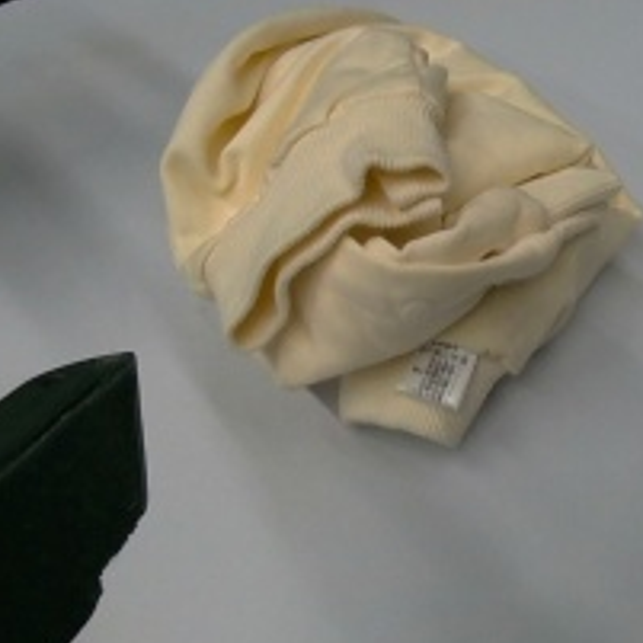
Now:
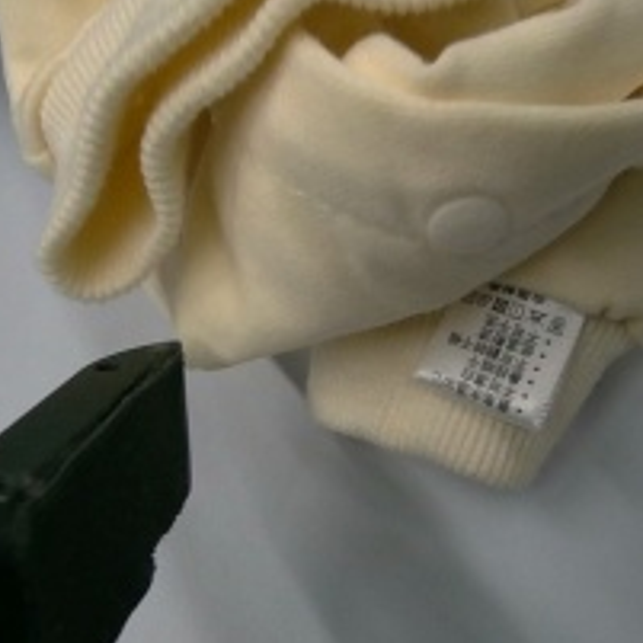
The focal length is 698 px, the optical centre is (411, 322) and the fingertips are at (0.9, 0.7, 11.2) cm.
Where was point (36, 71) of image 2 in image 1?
[198, 242]
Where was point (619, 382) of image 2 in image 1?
[504, 393]
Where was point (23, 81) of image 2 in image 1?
[190, 247]
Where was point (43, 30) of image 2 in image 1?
[196, 219]
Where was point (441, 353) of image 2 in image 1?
[409, 376]
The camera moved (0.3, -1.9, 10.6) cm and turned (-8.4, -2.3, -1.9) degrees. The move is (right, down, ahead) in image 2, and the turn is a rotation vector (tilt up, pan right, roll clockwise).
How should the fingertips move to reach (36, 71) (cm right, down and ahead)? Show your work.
In image 1: (198, 242)
Lens distortion: small
Corrected for the turn = (198, 242) rotated by (8.4, 2.3, 1.9) degrees = (227, 131)
Disparity in x = 227 − 36 = 191 px
Pixels from centre = 227 − 411 = -184 px
Depth = (focal length × move right − pixels from centre × move ahead) / disparity = (698 × 0.3 − (-184) × 10.6) / 191 = (209.4 − (-1950.4)) / 191 = 2159.8 / 191 = 11.3 cm
Right of the camera = (x − centre x) × depth / focal length = (36 − 411) × 11.3 / 698 = -6.1 cm
Down from the camera = (y − centre y) × depth / focal length = (71 − 322) × 11.3 / 698 = -4.1 cm
Offset = (right, down, depth) − fingertips = (-6.1, -4.1, 11.3) − (0.9, 0.7, 11.2) = (-7.0, -4.8, 0.1) cm
Between the fingers? no
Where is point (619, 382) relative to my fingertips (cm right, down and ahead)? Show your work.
In image 1: (504, 393)
Lens distortion: small
Corrected for the turn = (504, 393) rotated by (8.4, 2.3, 1.9) degrees = (532, 294)
Disparity in y = 294 − 382 = -88 px
Pixels from centre = 294 − 322 = -28 px
Depth = (focal length × move down − pixels from centre × move ahead) / disparity = (698 × (-1.9) − (-28) × 10.6) / (-88) = (-1326.2 − (-296.8)) / (-88) = -1029.4 / (-88) = 11.7 cm
Right of the camera = (x − centre x) × depth / focal length = (619 − 411) × 11.7 / 698 = 3.5 cm
Down from the camera = (y − centre y) × depth / focal length = (382 − 322) × 11.7 / 698 = 1.0 cm
Offset = (right, down, depth) − fingertips = (3.5, 1.0, 11.7) − (0.9, 0.7, 11.2) = (2.6, 0.3, 0.5) cm
Between the fingers? maybe
